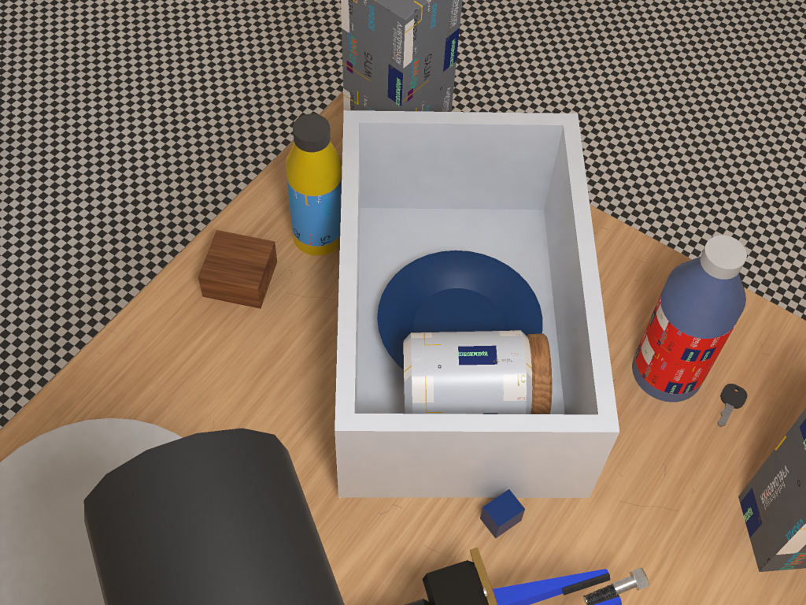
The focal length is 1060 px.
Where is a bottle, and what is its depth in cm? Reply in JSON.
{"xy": [314, 187], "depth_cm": 88.3}
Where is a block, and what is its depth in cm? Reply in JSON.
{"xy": [502, 514], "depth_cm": 81.2}
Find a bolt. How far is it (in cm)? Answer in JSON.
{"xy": [619, 586], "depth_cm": 67.7}
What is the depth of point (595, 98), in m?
2.29
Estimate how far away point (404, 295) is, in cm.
92.8
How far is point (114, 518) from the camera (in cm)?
39.4
